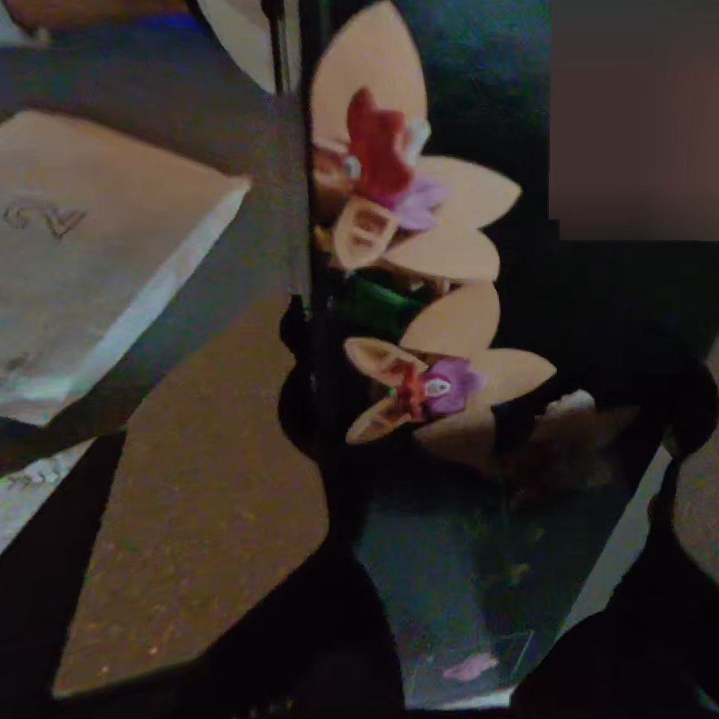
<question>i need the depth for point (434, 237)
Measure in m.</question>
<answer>0.072</answer>
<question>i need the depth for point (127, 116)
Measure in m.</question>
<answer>0.588</answer>
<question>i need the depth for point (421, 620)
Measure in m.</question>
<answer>0.129</answer>
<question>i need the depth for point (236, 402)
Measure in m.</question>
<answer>0.098</answer>
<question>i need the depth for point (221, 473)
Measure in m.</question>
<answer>0.087</answer>
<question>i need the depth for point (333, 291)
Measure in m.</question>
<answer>0.077</answer>
